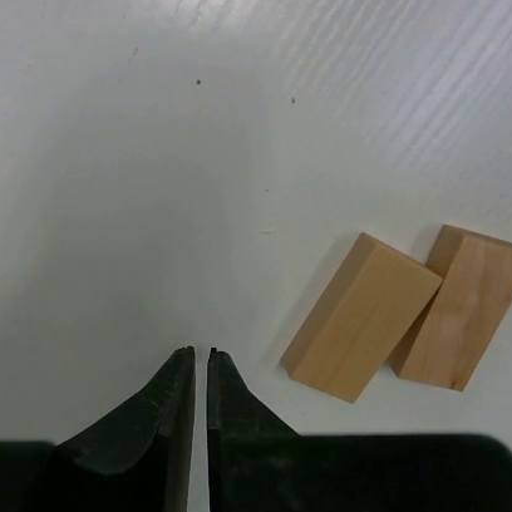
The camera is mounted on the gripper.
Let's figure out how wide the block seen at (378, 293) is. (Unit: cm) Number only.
2.7

